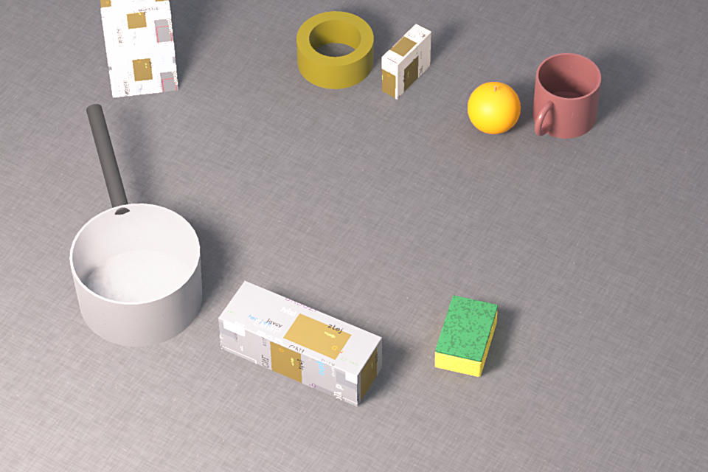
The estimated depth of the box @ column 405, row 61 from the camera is 305 cm.
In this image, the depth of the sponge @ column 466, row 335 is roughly 276 cm.
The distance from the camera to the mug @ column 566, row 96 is 308 cm.
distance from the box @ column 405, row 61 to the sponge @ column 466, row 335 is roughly 48 cm
